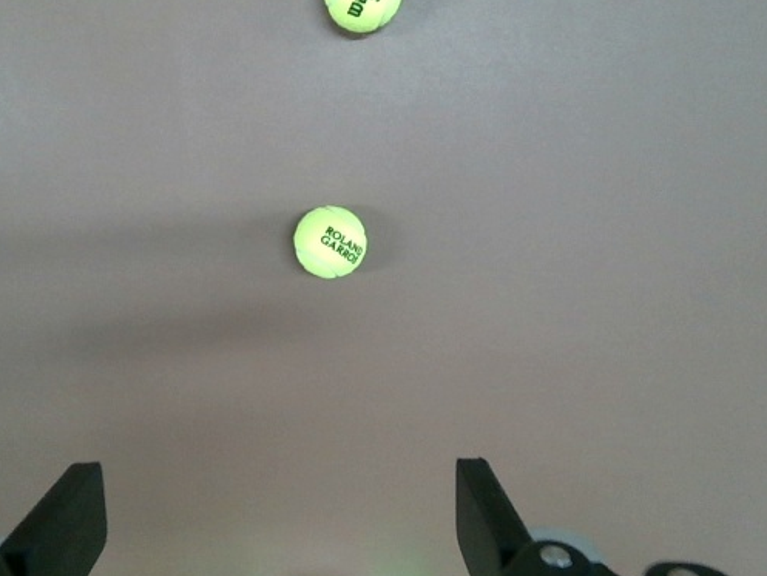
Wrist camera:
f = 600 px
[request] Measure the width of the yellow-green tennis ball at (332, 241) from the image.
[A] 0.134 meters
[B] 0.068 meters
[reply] B
